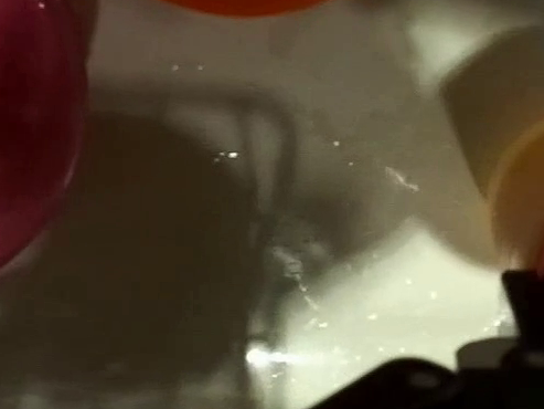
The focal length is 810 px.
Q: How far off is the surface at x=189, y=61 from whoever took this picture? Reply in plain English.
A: As far as I can tell, the surface at x=189, y=61 is 24.9 cm from the camera.
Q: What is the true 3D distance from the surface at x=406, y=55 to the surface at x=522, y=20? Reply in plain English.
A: Taking depth into account, the surface at x=406, y=55 and the surface at x=522, y=20 are 3.8 cm apart.
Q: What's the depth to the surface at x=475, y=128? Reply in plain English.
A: The surface at x=475, y=128 is at a depth of 25.9 cm.
